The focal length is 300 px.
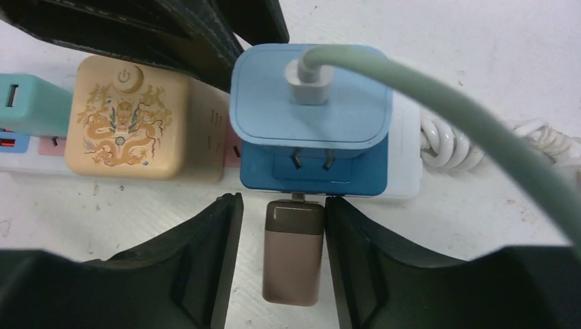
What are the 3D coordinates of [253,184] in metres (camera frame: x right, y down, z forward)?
(-0.013, 0.008, 0.114)

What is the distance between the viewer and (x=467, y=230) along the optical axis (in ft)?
0.624

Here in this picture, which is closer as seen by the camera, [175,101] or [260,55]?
[260,55]

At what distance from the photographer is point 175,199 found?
21.2cm

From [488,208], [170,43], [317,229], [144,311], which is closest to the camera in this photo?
[144,311]

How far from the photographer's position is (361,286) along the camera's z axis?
80 millimetres

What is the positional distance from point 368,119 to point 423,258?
0.036 m

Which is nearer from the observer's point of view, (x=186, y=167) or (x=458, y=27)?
(x=186, y=167)

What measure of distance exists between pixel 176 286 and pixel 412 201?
17.0 cm

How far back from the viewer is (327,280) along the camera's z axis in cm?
19.4

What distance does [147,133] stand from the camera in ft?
0.414

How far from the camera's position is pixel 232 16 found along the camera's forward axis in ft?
0.379

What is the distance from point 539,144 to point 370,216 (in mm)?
119

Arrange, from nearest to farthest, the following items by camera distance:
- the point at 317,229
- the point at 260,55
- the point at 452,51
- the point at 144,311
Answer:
1. the point at 144,311
2. the point at 260,55
3. the point at 317,229
4. the point at 452,51

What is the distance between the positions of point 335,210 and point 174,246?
6.3 centimetres

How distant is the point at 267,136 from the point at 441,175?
0.535 feet

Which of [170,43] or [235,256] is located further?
[235,256]

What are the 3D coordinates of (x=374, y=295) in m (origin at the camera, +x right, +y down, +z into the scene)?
(0.020, 0.031, 0.069)

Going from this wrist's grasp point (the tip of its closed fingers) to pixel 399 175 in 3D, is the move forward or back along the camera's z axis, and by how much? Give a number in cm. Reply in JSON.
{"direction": "forward", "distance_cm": 3.0}

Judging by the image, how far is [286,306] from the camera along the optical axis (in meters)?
0.193

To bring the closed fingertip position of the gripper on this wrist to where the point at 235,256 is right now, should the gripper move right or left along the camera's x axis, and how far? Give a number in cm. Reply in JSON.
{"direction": "left", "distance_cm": 2.1}

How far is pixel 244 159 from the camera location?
0.378 ft

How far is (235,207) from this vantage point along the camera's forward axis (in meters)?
0.133

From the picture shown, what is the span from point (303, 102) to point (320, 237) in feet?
0.221

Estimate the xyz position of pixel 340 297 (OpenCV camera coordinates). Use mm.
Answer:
(19, 49, 109)

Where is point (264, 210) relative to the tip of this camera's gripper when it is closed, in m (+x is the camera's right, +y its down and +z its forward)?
(-0.013, 0.014, 0.057)

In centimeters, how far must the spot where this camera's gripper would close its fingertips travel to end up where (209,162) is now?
4.4
